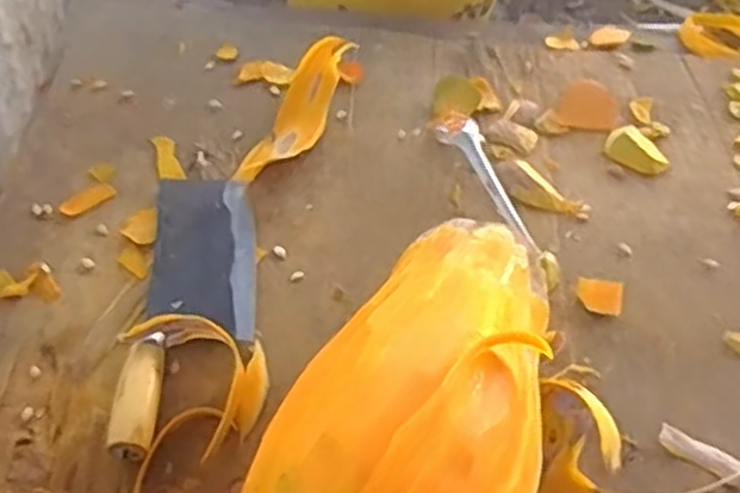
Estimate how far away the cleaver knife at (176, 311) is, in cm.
64.2
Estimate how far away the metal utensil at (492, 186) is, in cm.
73.0
